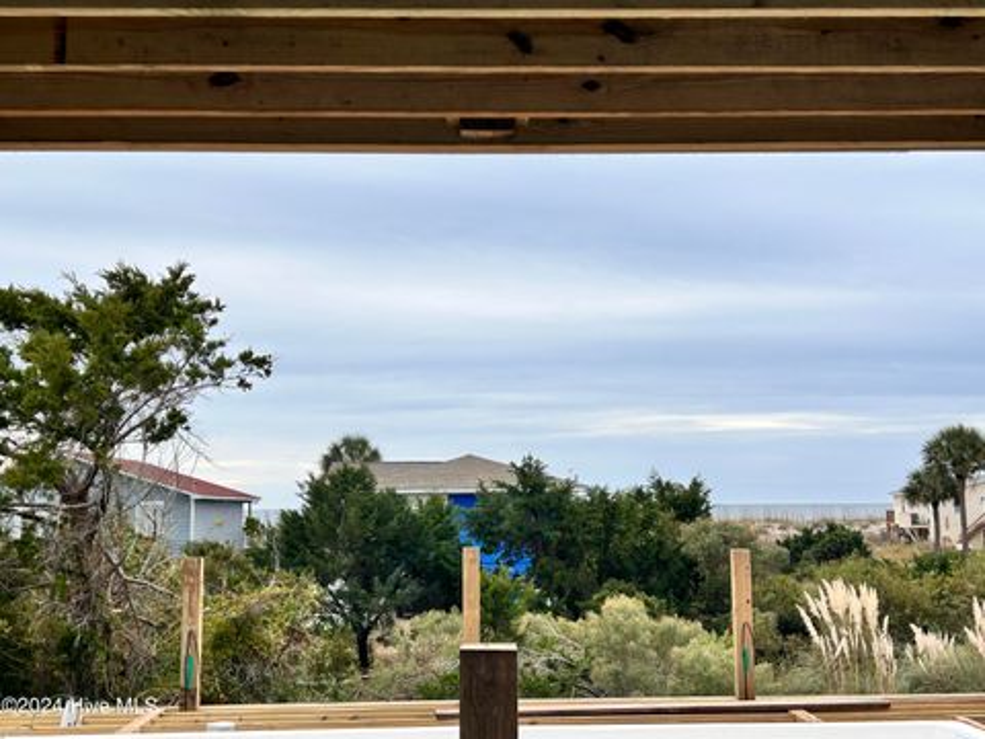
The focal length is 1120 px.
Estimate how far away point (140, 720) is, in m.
5.318
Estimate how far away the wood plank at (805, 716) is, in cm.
536.7
